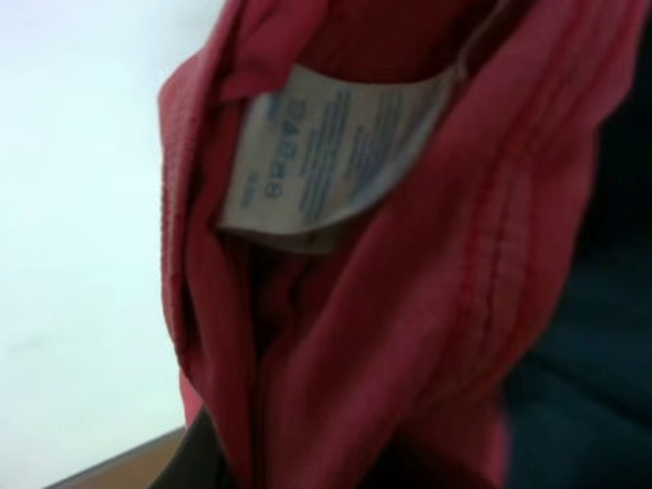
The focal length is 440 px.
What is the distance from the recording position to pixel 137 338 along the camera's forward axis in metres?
0.32

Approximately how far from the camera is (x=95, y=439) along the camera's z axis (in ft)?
1.35

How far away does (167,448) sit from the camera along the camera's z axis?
476 millimetres

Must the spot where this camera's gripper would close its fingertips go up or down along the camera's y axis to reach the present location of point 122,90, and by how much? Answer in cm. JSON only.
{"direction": "up", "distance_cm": 10.1}

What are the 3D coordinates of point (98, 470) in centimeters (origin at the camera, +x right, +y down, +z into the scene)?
(-24.0, 23.8, 44.1)

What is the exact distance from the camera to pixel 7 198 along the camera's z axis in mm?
191

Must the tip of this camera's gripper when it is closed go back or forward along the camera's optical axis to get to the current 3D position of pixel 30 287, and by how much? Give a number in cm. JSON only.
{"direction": "forward", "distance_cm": 14.0}

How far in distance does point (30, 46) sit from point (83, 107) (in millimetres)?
31

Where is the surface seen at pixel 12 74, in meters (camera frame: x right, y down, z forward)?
(-0.120, -0.065, 0.158)

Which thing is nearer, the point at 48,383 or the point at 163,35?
the point at 163,35

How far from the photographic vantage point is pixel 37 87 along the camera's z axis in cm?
16.5

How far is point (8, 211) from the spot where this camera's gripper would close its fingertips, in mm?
181

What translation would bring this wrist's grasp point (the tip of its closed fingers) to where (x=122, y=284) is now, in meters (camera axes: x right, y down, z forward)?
(-0.121, -0.008, 0.177)

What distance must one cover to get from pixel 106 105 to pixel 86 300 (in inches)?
5.39

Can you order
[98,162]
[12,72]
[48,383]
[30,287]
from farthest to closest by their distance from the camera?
[48,383] → [30,287] → [98,162] → [12,72]

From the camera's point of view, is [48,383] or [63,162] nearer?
[63,162]

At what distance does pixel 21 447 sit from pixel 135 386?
11.7 centimetres

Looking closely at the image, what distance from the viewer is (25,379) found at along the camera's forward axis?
0.30 m

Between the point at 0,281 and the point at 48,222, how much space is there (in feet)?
0.16

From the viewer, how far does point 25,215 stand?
201 mm

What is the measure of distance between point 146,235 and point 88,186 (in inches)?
2.02

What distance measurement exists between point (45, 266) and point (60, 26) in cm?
13.3

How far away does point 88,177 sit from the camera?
0.671ft

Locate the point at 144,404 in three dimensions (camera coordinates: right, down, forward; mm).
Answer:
(-173, 152, 405)

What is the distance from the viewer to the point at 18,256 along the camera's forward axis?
216 millimetres

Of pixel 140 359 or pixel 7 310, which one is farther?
pixel 140 359

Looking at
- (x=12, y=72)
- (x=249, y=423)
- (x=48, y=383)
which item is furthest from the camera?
(x=48, y=383)
